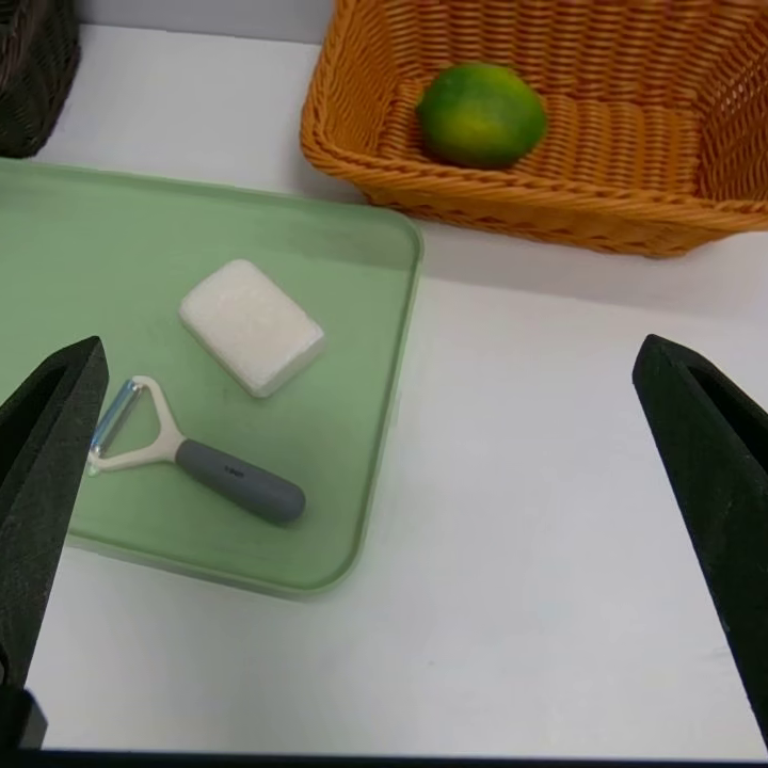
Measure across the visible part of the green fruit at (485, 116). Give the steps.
Actual size ≈ 8.4 cm
Edges: (417, 106), (546, 126)
Size in pixels = sqrt((546 - 417)^2 + (126 - 106)^2) = 131 px
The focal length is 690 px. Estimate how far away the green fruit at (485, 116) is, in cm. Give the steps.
Depth = focal length * actual size / size in pixels = 690 * 8.4 / 131 = 44.2 cm
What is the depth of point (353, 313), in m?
0.468
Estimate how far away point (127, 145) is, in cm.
55.0
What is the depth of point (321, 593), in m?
0.397
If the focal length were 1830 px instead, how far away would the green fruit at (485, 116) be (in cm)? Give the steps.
Depth = focal length * actual size / size in pixels = 1830 * 8.4 / 131 = 117.3 cm
